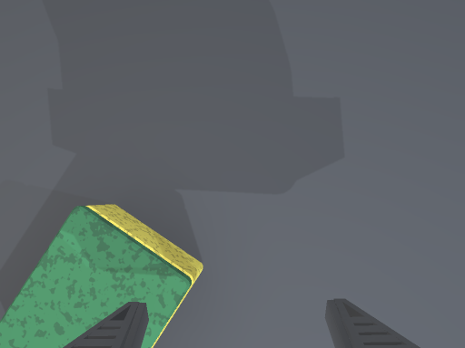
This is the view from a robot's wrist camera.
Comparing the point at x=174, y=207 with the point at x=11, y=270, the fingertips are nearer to the point at x=174, y=207.
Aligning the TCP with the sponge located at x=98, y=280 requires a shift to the left.
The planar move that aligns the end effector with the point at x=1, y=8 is 12.9 centimeters left and 9.8 centimeters up.
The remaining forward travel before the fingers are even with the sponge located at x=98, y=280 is 2.0 centimeters.
